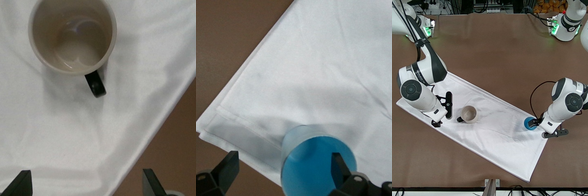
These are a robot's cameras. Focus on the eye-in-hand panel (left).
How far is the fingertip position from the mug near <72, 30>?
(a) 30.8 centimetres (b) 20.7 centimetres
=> b
